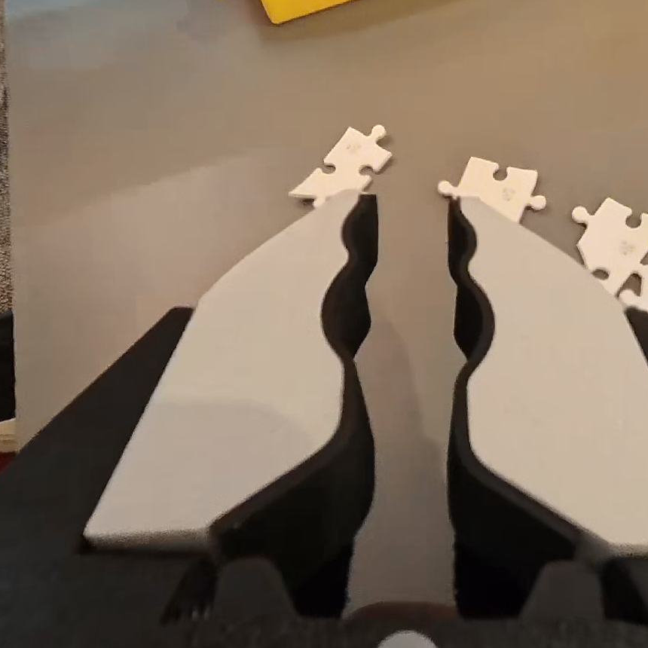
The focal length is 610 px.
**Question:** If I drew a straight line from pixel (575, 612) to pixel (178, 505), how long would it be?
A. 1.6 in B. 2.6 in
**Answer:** A

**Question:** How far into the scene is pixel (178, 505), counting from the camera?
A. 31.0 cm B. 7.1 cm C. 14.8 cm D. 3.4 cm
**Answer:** B

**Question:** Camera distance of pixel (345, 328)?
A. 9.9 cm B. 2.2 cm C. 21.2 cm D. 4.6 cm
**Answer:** A

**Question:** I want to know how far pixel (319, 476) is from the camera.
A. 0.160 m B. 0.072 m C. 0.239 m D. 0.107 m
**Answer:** B

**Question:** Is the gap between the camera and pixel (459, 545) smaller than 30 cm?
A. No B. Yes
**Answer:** B

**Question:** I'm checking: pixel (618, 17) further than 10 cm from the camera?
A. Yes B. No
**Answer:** A

